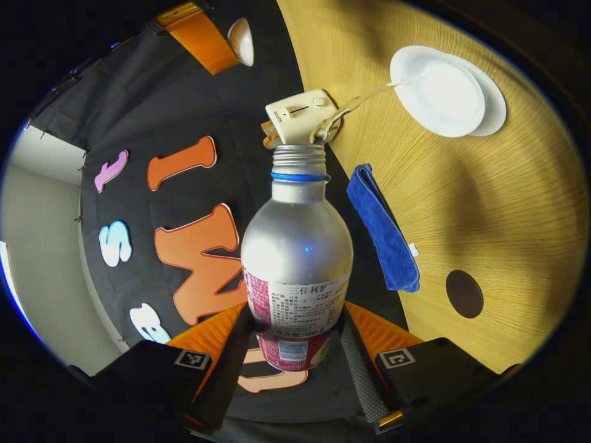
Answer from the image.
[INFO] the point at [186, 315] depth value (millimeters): 530
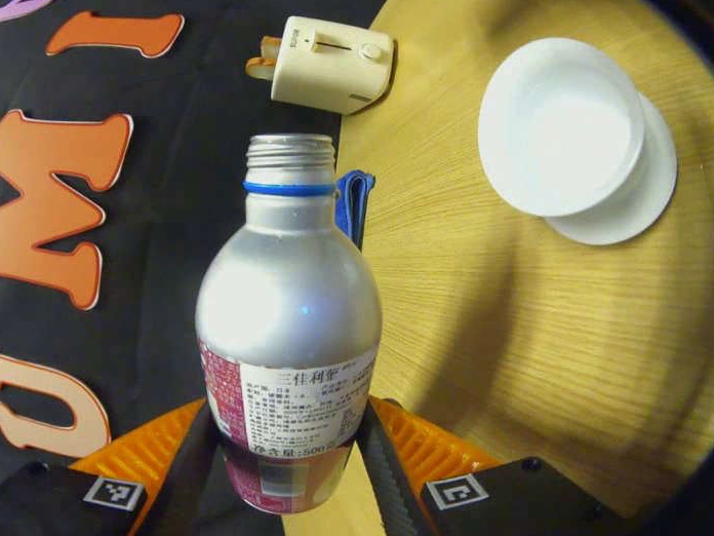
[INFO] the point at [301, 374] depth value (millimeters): 88
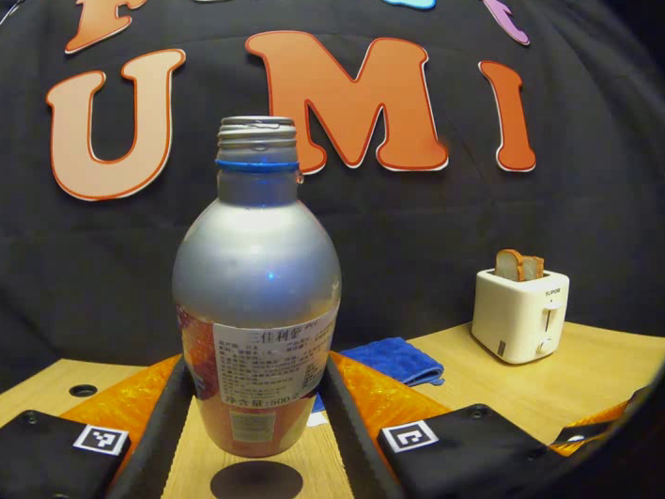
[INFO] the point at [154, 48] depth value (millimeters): 403
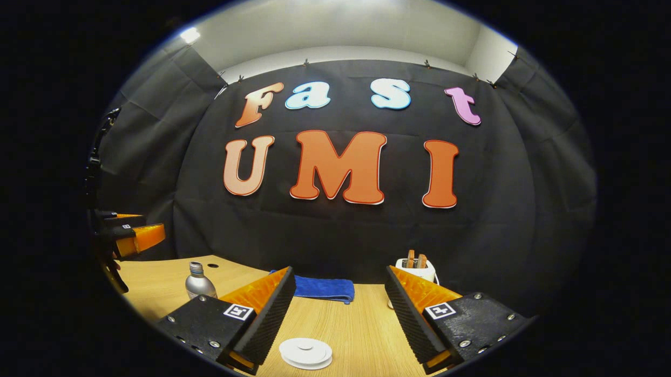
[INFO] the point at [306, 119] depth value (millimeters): 675
